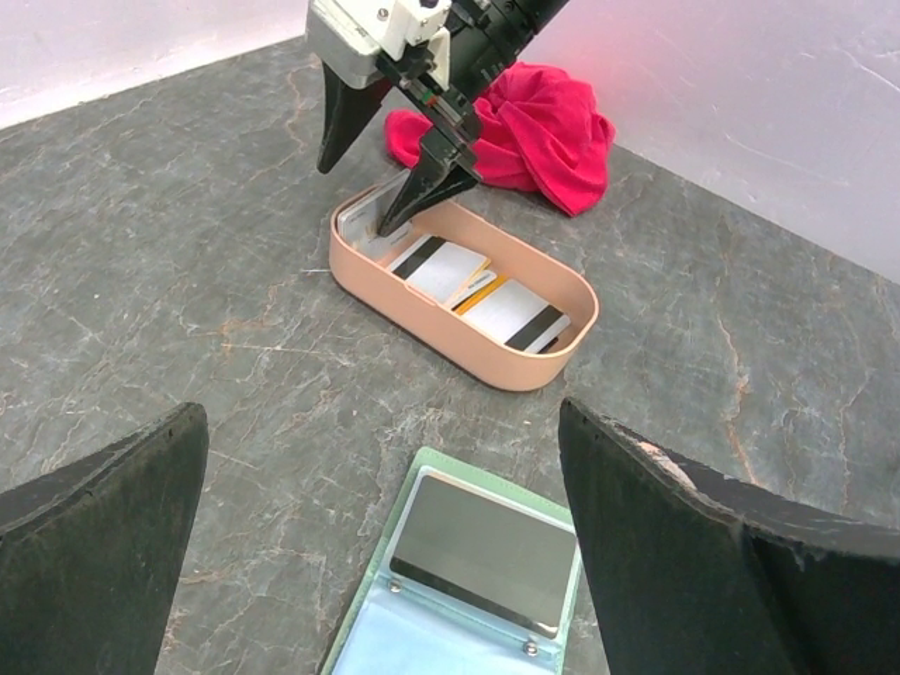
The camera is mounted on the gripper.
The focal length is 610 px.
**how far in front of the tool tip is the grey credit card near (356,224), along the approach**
24.2 cm.

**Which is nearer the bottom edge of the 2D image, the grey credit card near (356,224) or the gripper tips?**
The gripper tips.

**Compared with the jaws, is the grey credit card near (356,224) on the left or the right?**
Left.

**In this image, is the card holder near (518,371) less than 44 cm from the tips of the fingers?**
Yes.

